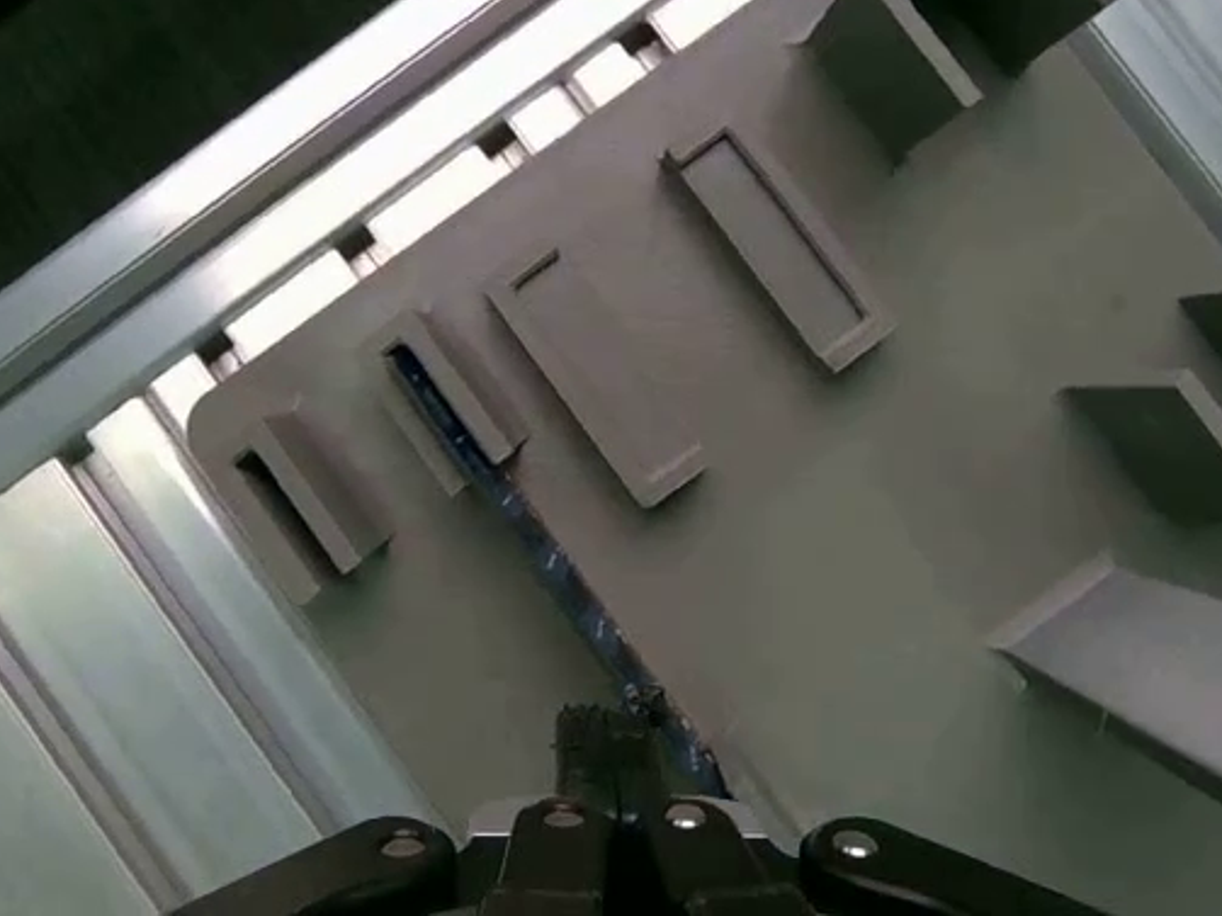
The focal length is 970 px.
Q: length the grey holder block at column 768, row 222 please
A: 5.4 centimeters
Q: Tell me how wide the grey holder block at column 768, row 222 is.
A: 1.8 centimeters
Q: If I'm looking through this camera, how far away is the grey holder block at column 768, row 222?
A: 19.9 centimeters
